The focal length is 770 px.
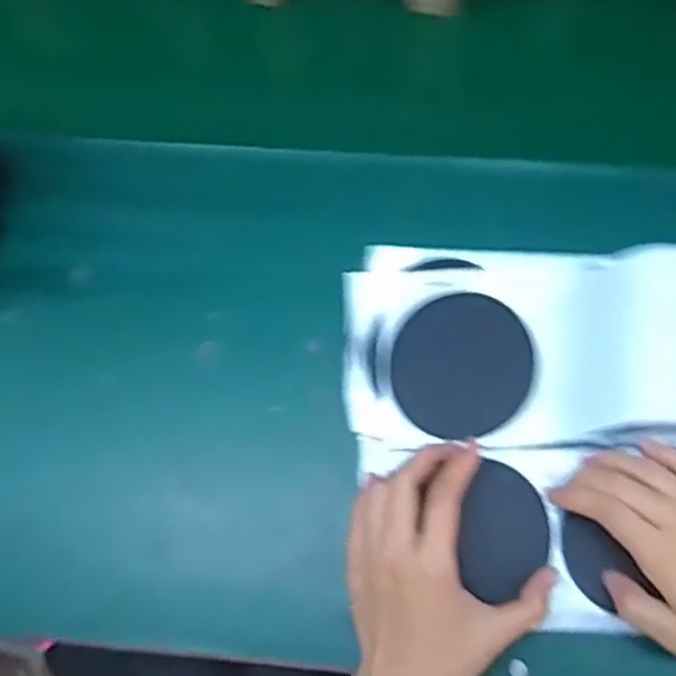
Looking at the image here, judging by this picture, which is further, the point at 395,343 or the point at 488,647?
the point at 395,343

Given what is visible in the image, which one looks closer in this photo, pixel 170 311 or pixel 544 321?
pixel 544 321

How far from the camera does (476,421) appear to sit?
0.478m

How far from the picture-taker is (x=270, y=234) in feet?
1.805

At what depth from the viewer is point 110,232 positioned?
1.873 ft

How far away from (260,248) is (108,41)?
11.10 inches

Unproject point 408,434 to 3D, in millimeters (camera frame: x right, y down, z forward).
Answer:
(45, 60, 474)

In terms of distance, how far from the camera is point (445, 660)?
414mm

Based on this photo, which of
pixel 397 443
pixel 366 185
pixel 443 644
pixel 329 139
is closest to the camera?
pixel 443 644

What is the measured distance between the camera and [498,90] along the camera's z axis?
2.079 feet

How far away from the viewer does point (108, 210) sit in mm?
572

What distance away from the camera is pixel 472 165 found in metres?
0.544

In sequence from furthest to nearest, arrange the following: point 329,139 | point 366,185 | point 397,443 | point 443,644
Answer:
point 329,139 → point 366,185 → point 397,443 → point 443,644

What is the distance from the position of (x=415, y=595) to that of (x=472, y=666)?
5.3cm

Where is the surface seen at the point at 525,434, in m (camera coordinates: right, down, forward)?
(0.119, 0.061, 0.473)

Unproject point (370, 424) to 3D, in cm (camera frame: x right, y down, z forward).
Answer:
(2.2, 5.4, 48.3)

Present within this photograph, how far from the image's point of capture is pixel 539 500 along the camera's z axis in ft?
1.492

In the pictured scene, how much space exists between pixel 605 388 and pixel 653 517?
0.097 m

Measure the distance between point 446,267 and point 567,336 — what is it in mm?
92

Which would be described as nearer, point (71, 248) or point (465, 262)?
point (465, 262)

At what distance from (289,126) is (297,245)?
0.223 meters

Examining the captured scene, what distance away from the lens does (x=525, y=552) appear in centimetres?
44.5

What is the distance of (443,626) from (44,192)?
403mm
